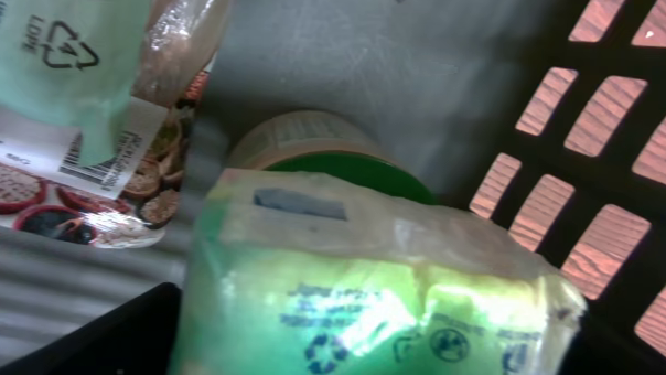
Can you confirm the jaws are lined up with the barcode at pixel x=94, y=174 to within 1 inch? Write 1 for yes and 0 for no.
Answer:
0
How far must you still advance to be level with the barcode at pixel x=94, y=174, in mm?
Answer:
25 millimetres
